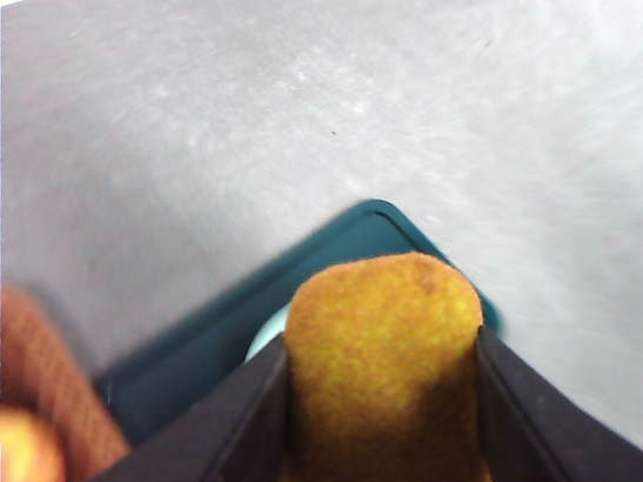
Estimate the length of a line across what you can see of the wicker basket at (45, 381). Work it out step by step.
Real size ~ 4.1 cm
Edges: (12, 403), (77, 363)
Size in pixels = sqrt((77 - 12)**2 + (403 - 363)**2) = 76 px
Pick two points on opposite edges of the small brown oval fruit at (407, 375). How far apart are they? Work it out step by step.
Real size ~ 3.5 cm
Edges: (292, 375), (475, 375)
Size in pixels = 475 - 292 = 183 px
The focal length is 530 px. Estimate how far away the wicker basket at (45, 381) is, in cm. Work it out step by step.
Depth = focal length * real size / size in pixels = 530 * 4.1 / 76 = 28.6 cm
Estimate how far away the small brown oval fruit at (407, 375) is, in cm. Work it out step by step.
Depth = focal length * real size / size in pixels = 530 * 3.5 / 183 = 10.1 cm
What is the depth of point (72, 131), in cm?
44.7
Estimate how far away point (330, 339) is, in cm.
9.9
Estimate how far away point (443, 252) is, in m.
0.456
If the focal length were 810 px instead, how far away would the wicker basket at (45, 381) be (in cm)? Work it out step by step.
Depth = focal length * real size / size in pixels = 810 * 4.1 / 76 = 43.7 cm
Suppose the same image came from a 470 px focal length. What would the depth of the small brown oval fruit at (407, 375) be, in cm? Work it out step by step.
Depth = focal length * real size / size in pixels = 470 * 3.5 / 183 = 9.0 cm
